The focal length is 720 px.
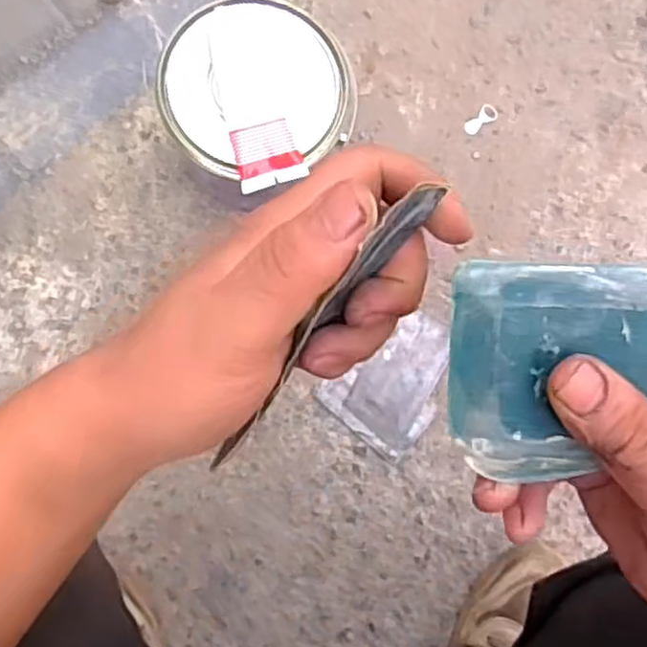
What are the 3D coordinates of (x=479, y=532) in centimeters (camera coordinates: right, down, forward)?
(16.2, 21.4, 74.6)

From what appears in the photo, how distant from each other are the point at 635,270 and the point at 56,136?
65.7 centimetres

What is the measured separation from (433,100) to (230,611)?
0.56 metres

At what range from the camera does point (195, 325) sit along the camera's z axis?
0.21 meters

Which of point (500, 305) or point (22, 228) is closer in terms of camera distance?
point (500, 305)

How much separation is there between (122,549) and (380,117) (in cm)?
50.2

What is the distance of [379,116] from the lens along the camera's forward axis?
29.66 inches

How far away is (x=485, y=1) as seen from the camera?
2.484ft

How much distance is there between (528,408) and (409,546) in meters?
0.56

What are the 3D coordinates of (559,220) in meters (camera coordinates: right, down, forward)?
(0.259, -0.112, 0.762)

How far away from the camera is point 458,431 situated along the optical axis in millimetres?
223

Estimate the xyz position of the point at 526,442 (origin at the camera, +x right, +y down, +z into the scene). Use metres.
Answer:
(0.064, 0.037, 0.224)

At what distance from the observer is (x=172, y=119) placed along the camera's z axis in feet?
1.90

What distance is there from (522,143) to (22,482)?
0.65 m

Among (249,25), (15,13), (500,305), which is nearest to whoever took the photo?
(500,305)

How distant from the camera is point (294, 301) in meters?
0.20

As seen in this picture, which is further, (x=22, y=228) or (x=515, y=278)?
(x=22, y=228)

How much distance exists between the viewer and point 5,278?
29.32 inches

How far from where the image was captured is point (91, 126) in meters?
0.74

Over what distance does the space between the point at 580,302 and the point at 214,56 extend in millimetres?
447

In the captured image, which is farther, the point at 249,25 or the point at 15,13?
the point at 15,13

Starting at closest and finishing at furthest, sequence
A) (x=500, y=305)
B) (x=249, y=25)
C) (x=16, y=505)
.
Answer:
(x=500, y=305) < (x=16, y=505) < (x=249, y=25)

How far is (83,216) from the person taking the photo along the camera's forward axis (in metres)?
0.74
